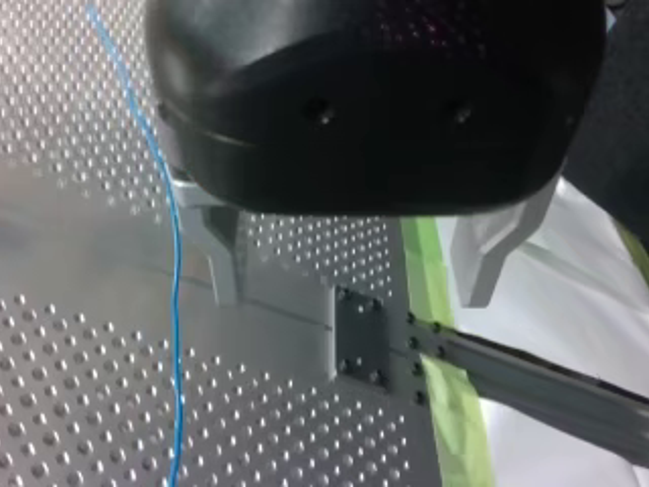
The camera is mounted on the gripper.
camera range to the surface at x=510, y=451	0.527 metres.
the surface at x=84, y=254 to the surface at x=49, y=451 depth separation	0.108 metres.
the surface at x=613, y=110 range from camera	1.007 metres.
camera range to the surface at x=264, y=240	0.571 metres.
